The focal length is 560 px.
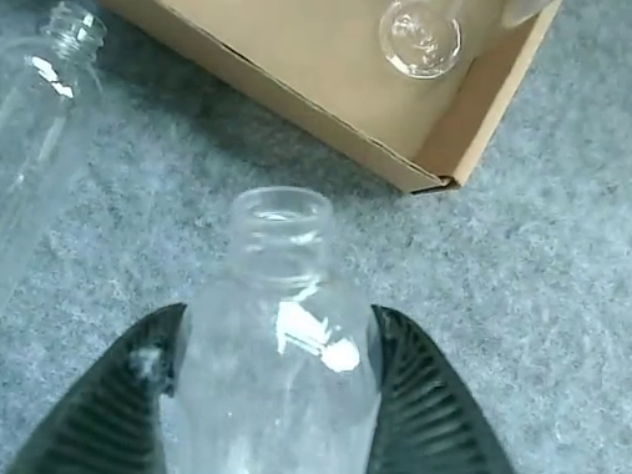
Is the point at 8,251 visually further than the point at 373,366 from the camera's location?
Yes

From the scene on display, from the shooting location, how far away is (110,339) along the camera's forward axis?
8.35 inches

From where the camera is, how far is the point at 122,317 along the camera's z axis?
0.700 ft

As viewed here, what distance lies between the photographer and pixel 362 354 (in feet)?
0.364

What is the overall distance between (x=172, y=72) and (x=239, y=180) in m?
0.050

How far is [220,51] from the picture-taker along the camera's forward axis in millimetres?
193

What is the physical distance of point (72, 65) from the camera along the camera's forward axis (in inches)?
8.34

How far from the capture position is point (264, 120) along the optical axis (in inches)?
9.00

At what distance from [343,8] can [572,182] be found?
0.424 ft

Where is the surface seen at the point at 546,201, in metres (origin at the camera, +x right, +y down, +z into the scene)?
(0.103, -0.016, 0.256)

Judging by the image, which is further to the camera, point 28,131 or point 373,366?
point 28,131

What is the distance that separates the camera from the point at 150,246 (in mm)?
217

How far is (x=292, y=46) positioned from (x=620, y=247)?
0.174 meters

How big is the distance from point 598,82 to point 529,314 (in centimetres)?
11.3

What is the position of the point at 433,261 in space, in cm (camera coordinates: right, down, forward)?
(5.0, 1.0, 24.3)

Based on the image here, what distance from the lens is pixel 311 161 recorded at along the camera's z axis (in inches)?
9.14
